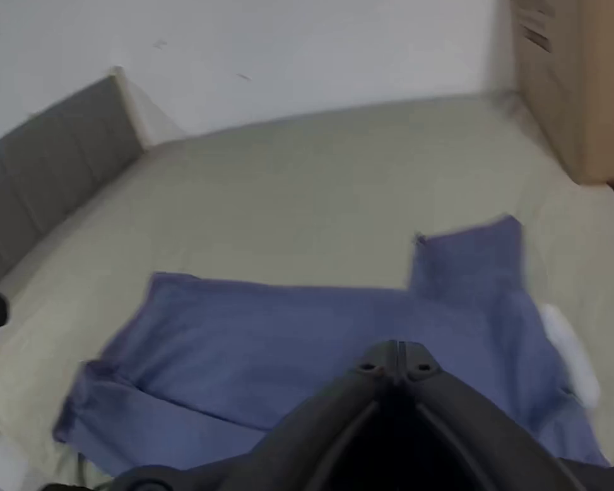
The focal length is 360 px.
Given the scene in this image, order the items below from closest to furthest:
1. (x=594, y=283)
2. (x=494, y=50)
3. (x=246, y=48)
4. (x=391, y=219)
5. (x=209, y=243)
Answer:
(x=594, y=283) → (x=391, y=219) → (x=209, y=243) → (x=494, y=50) → (x=246, y=48)

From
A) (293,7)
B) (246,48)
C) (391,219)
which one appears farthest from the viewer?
(246,48)

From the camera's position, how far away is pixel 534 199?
0.485 meters

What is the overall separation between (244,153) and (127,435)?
0.806 m

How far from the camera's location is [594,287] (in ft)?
1.085

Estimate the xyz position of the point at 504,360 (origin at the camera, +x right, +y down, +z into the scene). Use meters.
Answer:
(0.181, 0.117, 0.299)

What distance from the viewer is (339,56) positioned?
1033 millimetres

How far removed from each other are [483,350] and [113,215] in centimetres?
93.3

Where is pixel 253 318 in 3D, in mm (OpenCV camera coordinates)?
(-69, 92, 454)

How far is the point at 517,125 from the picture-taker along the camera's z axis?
704 mm

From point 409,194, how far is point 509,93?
0.628 m

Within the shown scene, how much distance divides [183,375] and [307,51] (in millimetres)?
1019

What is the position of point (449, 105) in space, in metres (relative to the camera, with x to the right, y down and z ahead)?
(0.398, -0.398, 0.910)

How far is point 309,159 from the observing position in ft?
2.718

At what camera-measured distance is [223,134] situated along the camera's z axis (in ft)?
4.017

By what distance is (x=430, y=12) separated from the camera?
2.809 ft

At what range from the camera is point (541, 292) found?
357 millimetres

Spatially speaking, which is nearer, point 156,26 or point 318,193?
point 318,193

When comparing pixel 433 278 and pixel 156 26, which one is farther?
pixel 156 26

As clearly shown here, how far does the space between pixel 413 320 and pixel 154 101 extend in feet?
4.587

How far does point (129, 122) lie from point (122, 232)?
0.827 metres

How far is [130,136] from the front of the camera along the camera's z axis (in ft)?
4.612

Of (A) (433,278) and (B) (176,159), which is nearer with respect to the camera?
(A) (433,278)
